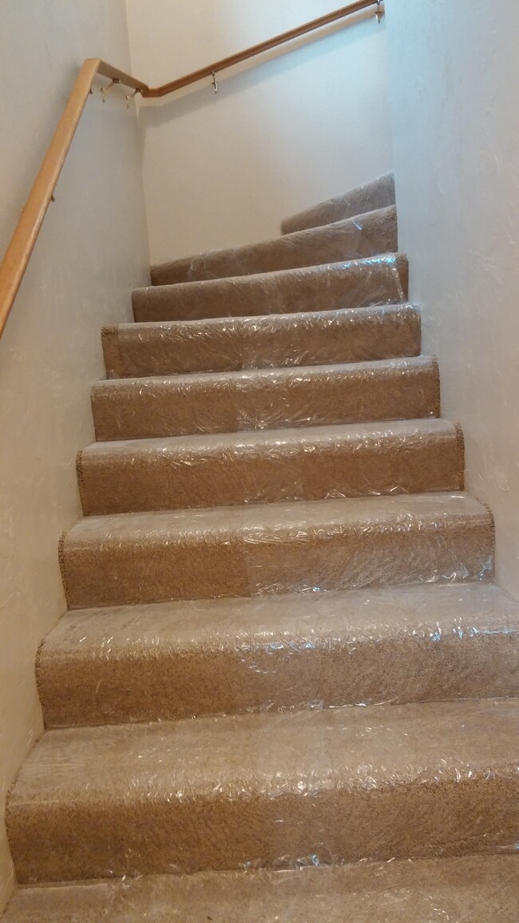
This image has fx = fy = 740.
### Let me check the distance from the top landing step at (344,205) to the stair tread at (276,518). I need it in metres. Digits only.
1.4

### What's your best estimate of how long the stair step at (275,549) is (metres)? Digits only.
0.9

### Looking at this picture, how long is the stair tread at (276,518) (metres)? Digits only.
0.9

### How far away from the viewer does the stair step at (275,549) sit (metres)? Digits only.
1.6

